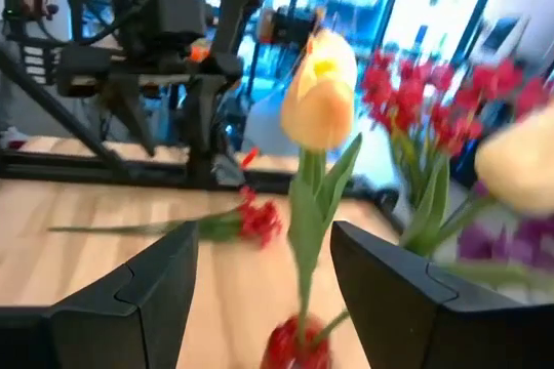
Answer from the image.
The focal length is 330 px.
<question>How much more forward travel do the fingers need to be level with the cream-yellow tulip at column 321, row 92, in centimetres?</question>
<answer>3.9</answer>
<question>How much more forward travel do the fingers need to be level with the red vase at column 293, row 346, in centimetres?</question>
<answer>8.9</answer>
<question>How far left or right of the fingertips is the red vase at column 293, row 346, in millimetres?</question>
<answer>right by 28</answer>
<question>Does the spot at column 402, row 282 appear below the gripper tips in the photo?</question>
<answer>yes</answer>
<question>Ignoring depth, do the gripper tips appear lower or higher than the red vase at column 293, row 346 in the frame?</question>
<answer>higher</answer>
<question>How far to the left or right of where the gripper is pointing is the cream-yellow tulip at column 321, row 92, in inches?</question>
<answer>right by 0.8</answer>
